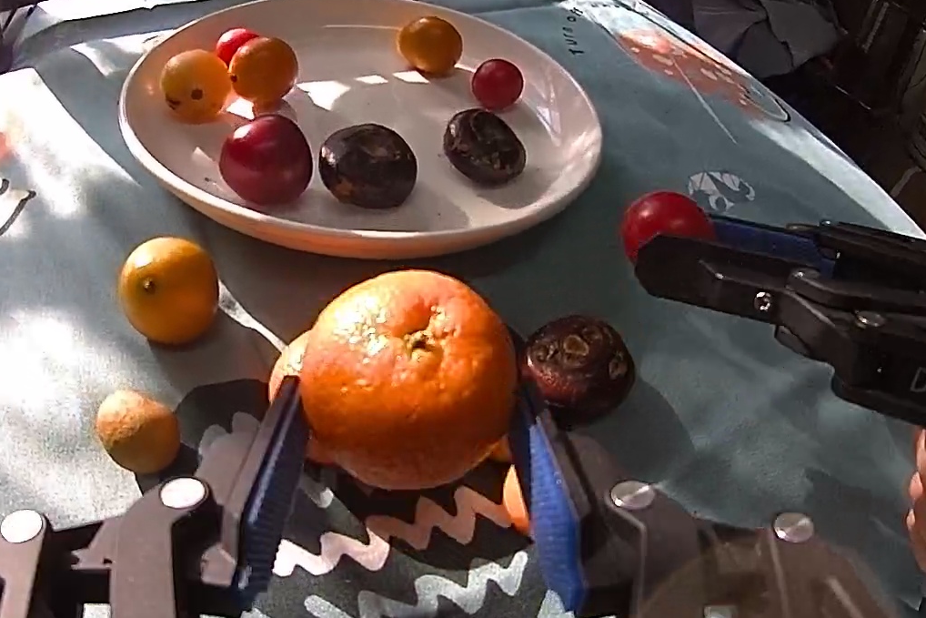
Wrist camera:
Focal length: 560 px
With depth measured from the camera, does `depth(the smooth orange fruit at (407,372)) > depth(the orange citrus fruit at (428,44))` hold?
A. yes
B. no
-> B. no
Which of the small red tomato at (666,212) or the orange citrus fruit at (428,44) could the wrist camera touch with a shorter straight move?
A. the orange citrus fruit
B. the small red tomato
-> B. the small red tomato
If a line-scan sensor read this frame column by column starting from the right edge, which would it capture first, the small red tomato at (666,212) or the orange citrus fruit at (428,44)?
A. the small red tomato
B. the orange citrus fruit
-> A. the small red tomato
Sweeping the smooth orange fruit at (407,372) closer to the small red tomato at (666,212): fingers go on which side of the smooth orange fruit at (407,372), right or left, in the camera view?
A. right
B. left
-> B. left
